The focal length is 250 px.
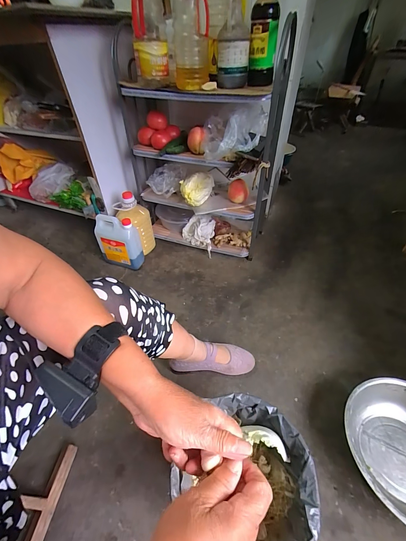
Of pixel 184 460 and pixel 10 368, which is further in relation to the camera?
pixel 10 368

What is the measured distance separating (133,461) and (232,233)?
32.15 inches

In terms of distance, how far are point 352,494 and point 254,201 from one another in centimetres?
84.1

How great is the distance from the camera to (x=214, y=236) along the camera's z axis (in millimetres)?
1027

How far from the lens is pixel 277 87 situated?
666mm

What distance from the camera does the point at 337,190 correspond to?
1352 millimetres

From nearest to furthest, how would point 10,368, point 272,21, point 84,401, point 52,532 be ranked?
point 84,401 → point 10,368 → point 52,532 → point 272,21

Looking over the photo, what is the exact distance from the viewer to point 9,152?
111.0 centimetres

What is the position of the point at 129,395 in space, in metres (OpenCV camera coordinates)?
(-0.075, 0.127, 0.251)

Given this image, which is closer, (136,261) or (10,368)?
(10,368)

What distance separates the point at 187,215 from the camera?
40.89 inches

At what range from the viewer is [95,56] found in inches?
32.07

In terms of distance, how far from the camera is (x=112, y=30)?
0.795 metres

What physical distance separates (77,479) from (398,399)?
30.21 inches

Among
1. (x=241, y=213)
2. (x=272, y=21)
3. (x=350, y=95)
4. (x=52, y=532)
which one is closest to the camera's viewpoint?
(x=52, y=532)

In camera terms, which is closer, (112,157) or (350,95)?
(112,157)

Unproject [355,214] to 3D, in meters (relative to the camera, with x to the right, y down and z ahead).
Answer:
(0.764, -0.282, 1.239)

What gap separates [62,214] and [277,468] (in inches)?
47.78

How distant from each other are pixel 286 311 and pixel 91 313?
27.94 inches

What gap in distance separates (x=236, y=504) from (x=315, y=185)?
4.731 feet

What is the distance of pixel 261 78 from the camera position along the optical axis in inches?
28.41

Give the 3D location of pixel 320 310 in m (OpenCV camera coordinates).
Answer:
(0.401, 0.138, 0.845)

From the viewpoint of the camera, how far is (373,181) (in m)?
1.372
